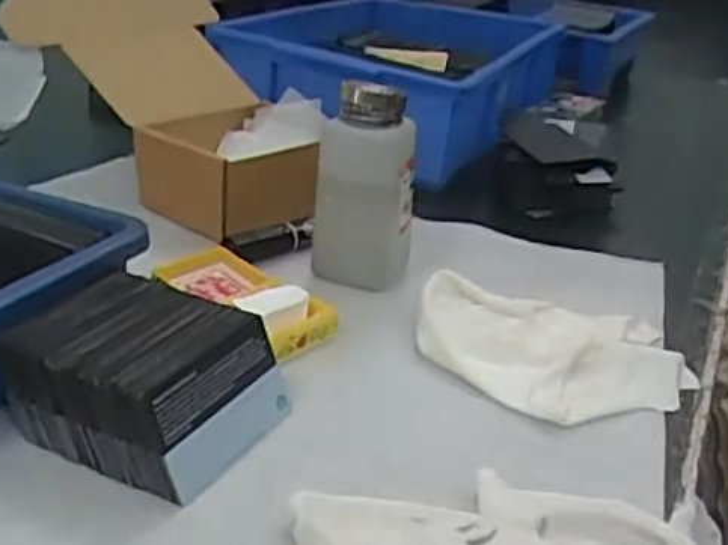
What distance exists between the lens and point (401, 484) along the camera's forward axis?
419 mm

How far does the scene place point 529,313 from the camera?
0.508m

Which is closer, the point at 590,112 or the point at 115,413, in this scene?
the point at 115,413

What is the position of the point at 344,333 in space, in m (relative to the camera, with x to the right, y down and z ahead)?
(-0.011, 0.035, 0.515)

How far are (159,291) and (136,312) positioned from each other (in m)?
0.023

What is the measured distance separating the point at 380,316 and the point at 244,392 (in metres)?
0.137

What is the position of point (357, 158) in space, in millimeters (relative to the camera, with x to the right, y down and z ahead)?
(-3, -66, 519)

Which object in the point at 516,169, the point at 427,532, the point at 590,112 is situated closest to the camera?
the point at 427,532

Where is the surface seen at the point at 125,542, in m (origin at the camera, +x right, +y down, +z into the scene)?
(-0.095, 0.108, 0.357)

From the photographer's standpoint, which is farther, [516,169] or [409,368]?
[516,169]

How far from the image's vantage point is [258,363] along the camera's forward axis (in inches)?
16.85

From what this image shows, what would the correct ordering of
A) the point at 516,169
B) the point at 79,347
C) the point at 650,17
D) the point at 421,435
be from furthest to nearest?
the point at 650,17 > the point at 516,169 > the point at 421,435 > the point at 79,347

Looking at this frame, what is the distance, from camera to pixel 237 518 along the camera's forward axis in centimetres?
37.5

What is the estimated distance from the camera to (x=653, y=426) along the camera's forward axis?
441 mm

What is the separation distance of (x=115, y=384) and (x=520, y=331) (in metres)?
0.227

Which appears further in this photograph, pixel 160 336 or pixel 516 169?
pixel 516 169

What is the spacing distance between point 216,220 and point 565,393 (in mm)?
274

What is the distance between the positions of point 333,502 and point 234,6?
0.694 m

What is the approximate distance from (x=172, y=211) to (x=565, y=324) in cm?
29.2

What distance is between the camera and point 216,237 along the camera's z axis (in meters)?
0.618

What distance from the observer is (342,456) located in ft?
1.399

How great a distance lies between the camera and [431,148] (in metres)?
0.779

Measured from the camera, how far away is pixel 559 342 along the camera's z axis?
48.5 centimetres
